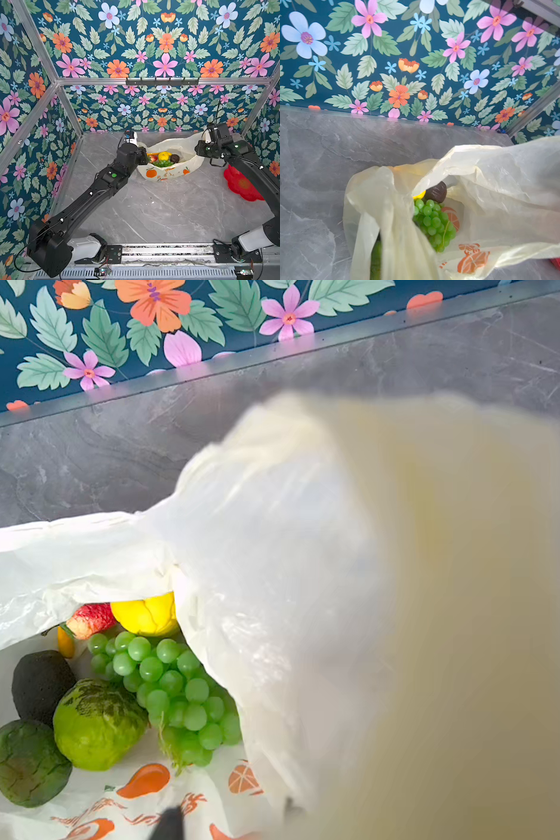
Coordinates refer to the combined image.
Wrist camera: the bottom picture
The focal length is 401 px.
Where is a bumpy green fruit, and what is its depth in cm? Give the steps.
Position in the image: (96, 725)
Endpoints: (66, 693), (125, 754)
Span in pixels = √((125 − 66)² + (754 − 693)²) = 85 px
Real span ≈ 6.6 cm
Depth = focal length × real span / span in pixels = 401 × 6.6 / 85 = 31.1 cm
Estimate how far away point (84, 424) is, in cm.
48.7
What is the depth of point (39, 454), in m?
0.500
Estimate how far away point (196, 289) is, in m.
0.375
